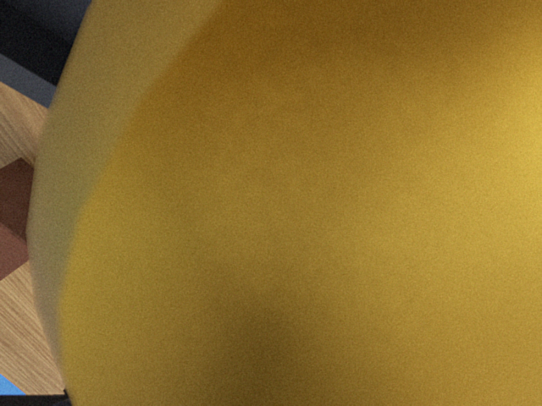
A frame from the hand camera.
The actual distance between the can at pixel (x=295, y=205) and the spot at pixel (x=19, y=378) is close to 28.3 cm.
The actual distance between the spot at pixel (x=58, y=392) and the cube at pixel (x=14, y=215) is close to 16.8 cm.
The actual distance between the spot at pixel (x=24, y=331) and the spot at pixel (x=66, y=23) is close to 17.4 cm.
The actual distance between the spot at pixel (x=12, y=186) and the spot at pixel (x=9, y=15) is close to 5.9 cm.
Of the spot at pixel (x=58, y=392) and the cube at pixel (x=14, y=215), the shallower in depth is the cube at pixel (x=14, y=215).
